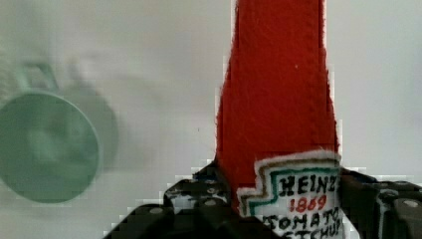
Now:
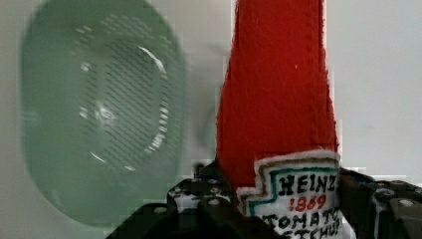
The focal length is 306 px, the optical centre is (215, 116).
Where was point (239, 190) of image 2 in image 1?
moved
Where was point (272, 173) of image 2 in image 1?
moved
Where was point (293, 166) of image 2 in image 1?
moved
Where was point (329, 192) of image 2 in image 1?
moved
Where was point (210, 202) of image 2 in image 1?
on the gripper
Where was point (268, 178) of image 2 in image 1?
moved
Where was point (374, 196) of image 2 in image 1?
on the gripper
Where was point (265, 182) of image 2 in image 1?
moved
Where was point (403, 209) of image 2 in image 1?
on the gripper
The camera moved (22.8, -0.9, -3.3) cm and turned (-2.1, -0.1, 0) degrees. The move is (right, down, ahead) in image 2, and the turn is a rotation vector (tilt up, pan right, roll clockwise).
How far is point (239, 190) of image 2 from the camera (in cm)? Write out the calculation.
Match in image 1: it moved, so can't triangulate
Depth ≈ 13.7 cm
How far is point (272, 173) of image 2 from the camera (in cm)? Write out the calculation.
Match in image 1: it moved, so can't triangulate
Depth ≈ 13.5 cm
